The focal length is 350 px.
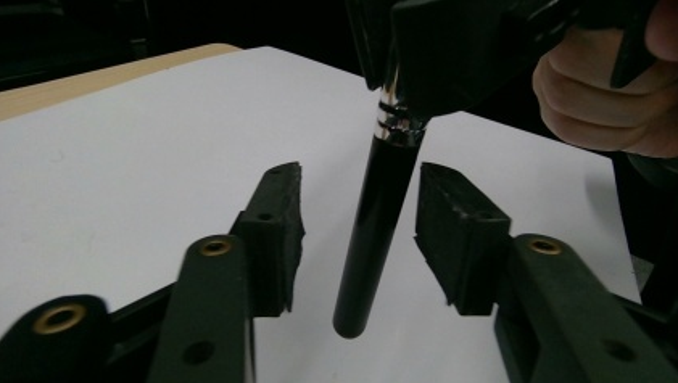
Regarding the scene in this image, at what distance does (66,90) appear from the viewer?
37.4 centimetres

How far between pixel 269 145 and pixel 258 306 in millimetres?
255

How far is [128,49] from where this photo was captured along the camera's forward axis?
1.033 metres

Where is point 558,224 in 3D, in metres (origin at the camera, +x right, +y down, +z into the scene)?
(0.190, 0.029, 0.301)

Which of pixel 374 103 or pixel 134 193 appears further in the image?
pixel 374 103

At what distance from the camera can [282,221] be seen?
0.077m

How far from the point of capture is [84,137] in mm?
282

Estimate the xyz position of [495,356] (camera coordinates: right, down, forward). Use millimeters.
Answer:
(86, 91, 191)

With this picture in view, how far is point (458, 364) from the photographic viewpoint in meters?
0.183

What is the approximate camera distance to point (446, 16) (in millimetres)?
61

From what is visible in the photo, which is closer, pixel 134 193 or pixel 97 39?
pixel 134 193

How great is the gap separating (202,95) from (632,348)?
0.398m

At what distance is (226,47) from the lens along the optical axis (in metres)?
0.562

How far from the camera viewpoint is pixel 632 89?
12.3cm

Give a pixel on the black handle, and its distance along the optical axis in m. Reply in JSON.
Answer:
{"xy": [376, 232], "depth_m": 0.096}

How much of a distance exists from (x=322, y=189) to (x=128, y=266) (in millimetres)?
145

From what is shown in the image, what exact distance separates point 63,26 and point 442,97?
1.410 meters

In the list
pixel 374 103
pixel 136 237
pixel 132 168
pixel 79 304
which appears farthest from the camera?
pixel 374 103
